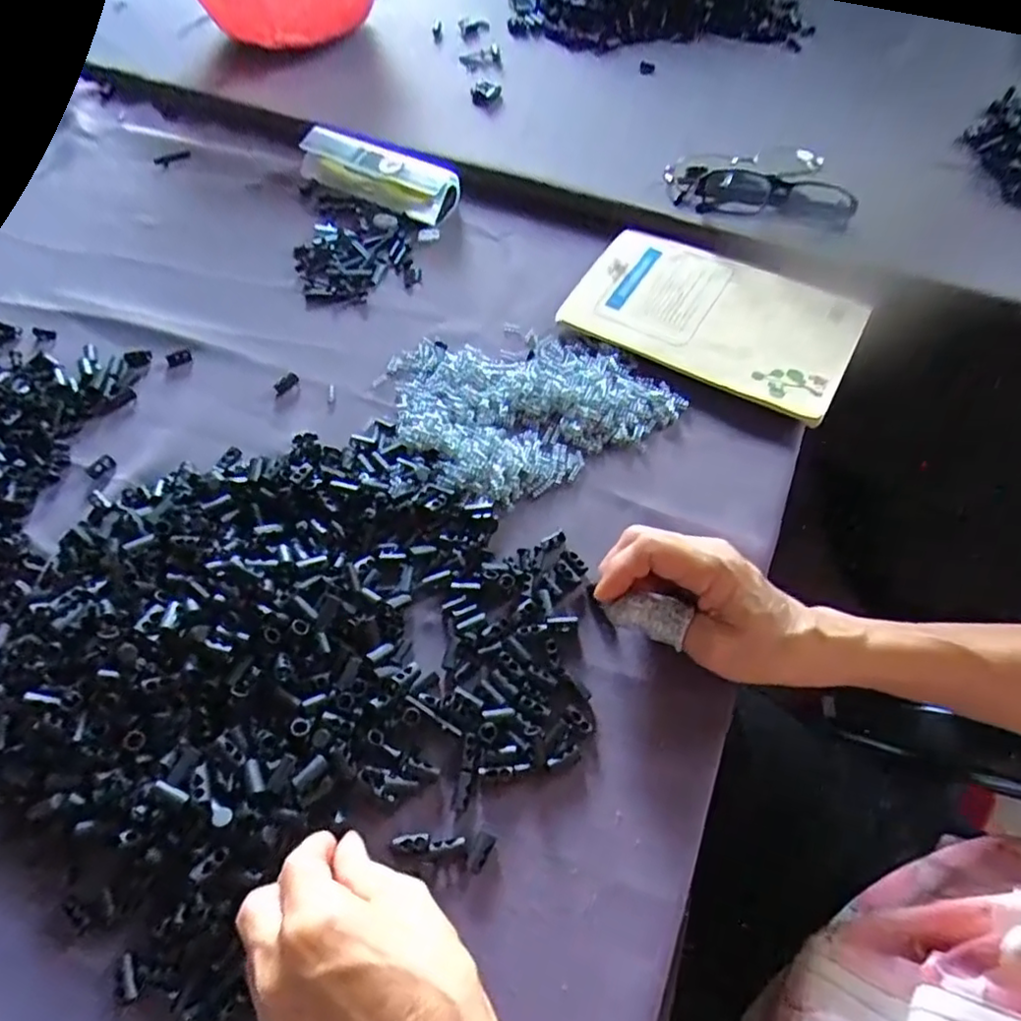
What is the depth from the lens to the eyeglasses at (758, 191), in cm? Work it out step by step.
Opposite edges: (663, 176), (856, 197)
True size parallel to the image plane ≈ 16.2 cm
Size in pixels = √((856 − 663)² + (197 − 176)²) = 194 px
Focal length ≈ 630 px
Distance = focal length × true size / size in pixels = 630 × 16.2 / 194 = 52.6 cm
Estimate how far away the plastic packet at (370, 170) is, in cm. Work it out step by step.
Opposite edges: (300, 144), (457, 204)
True size parallel to the image plane ≈ 15.4 cm
Size in pixels = √((457 − 300)² + (204 − 144)²) = 168 px
Distance = focal length × true size / size in pixels = 630 × 15.4 / 168 = 57.8 cm
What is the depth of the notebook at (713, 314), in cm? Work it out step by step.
Opposite edges: (591, 264), (846, 368)
True size parallel to the image plane ≈ 20.8 cm
Size in pixels = √((846 − 591)² + (368 − 264)²) = 275 px
Distance = focal length × true size / size in pixels = 630 × 20.8 / 275 = 47.7 cm
